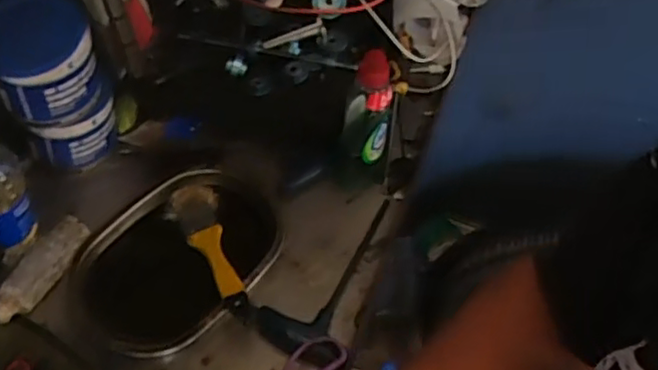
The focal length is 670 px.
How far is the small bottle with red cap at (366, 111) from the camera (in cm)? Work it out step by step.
Opposite edges: (380, 48), (359, 172)
True size ≈ 13.0 cm
Apparent size = √((380 - 359)² + (172 - 48)²) = 126 px
Depth = focal length × true size / apparent size = 670 × 13.0 / 126 = 69.1 cm
